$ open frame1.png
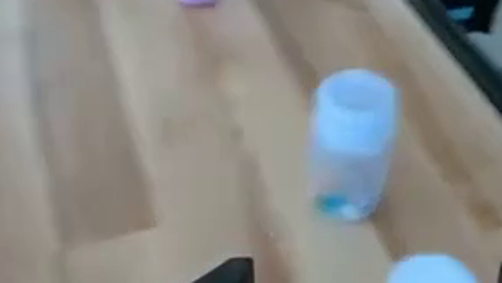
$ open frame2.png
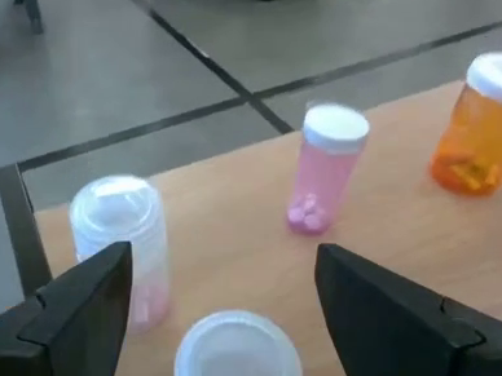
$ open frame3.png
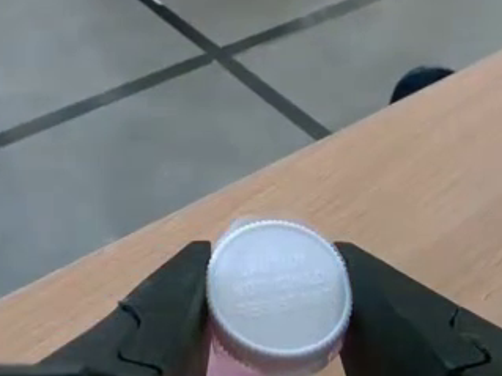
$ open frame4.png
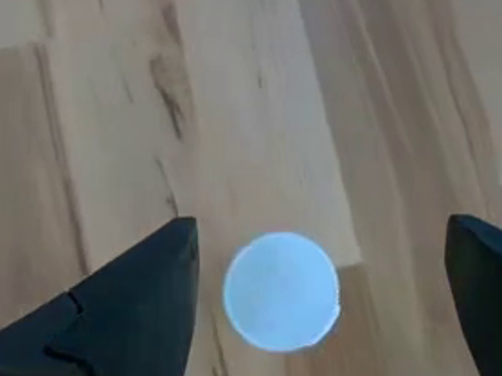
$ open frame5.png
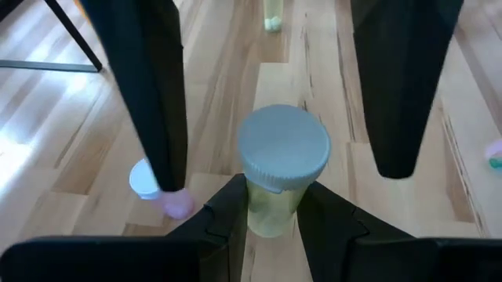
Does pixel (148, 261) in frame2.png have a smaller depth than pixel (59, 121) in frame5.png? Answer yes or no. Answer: Yes.
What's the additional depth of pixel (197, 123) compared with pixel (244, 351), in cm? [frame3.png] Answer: About 159.5 cm.
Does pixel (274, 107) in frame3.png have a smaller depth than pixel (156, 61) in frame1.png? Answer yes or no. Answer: No.
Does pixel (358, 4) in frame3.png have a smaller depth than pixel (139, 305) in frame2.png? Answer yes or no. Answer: No.
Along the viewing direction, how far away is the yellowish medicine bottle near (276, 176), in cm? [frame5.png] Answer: About 6.5 cm.
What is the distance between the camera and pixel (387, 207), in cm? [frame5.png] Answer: About 19.2 cm.
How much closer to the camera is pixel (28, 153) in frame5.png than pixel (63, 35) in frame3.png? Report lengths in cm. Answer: 177.3 cm.
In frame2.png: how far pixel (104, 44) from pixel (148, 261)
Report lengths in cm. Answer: About 254.8 cm.
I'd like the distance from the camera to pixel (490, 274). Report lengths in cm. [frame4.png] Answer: About 8.7 cm.
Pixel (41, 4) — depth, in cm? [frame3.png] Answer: About 218.9 cm.
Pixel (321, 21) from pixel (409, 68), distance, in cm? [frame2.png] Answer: About 73.4 cm.
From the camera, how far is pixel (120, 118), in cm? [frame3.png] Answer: About 168.0 cm.
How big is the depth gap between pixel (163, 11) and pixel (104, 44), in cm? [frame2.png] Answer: About 42.0 cm.
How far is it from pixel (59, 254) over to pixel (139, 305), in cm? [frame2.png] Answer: About 6.1 cm.
